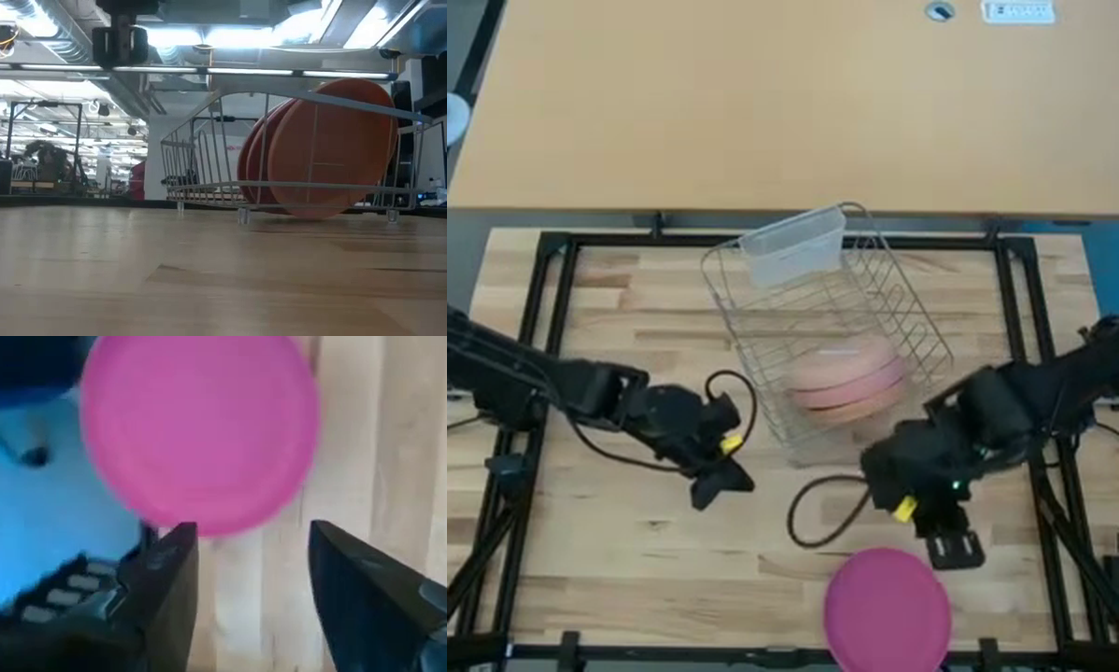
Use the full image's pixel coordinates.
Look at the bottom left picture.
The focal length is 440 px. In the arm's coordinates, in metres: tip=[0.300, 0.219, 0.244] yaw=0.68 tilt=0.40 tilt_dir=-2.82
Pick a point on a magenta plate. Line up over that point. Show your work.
Magenta plate: at (199, 408)
Going straight down, the gripper lands at: (351, 426)
Error right in the picture ≈ -0.118 m
Error up in the picture ≈ 0.010 m
Picture right, in the arm's axes = (cos(yaw), sin(yaw)) = (cos(0.68), sin(0.68)) = (0.778, 0.629)
Picture up, in the arm's axes = (-sin(yaw), cos(yaw)) = (-0.629, 0.778)
Move = error right × picture right + error up × picture up = -0.118 × (0.778, 0.629) + 0.010 × (-0.629, 0.778) = (-0.098, -0.066) m
New position = tip + move = (0.300, 0.219) + (-0.098, -0.066) = (0.202, 0.153) m
Length of the move = √((-0.098)² + (-0.066)²) = 0.118 m
Already lined up (within 0.02 m)? 0.118 ≥ 0.02, so no
